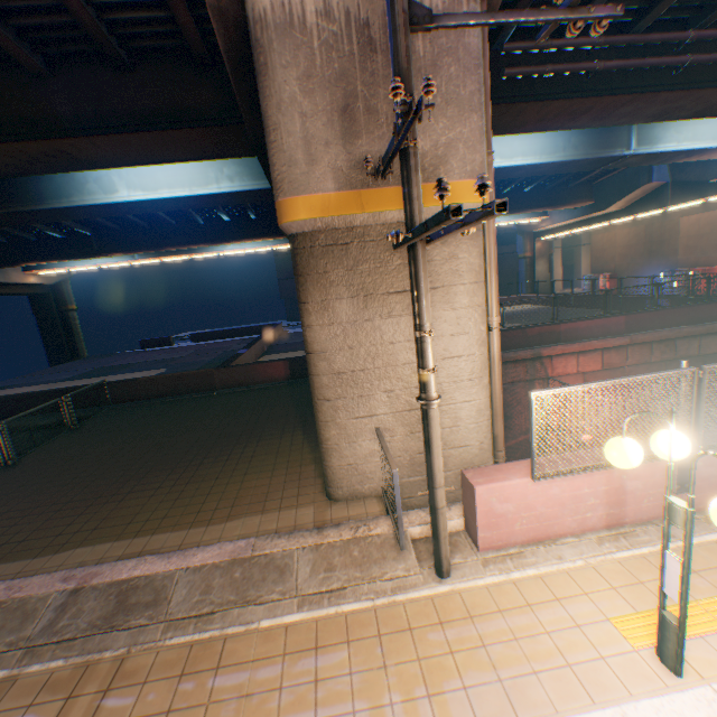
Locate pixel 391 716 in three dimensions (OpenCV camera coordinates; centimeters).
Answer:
(29, 317, 317)

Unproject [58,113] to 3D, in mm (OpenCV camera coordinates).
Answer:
(-6831, -5580, 8172)

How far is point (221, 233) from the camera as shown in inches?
958

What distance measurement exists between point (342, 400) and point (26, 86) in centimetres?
1009

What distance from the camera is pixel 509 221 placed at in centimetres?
3173

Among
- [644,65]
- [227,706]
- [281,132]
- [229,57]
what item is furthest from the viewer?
[644,65]

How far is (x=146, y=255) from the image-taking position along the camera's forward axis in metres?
29.0

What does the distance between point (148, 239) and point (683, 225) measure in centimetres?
3847

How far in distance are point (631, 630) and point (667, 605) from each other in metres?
0.60

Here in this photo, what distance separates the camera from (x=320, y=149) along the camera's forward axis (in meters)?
5.07

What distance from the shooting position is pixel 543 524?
4902 mm

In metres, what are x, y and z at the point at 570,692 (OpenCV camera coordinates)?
(1.89, 2.98, 3.19)

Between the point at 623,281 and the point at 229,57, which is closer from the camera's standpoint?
the point at 229,57

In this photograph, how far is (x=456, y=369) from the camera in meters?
5.95

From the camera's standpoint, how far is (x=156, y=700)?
353 centimetres

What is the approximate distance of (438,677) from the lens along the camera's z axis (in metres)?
3.44

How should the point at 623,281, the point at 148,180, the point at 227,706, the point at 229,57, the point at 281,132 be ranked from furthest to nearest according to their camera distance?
the point at 623,281 > the point at 148,180 > the point at 229,57 > the point at 281,132 > the point at 227,706

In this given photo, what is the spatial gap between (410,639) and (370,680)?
582 mm

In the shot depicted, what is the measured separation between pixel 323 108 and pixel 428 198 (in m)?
1.92

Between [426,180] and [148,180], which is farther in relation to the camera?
[148,180]

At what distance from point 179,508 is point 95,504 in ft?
6.33

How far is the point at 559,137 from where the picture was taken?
14.7 meters

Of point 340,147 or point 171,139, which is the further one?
point 171,139
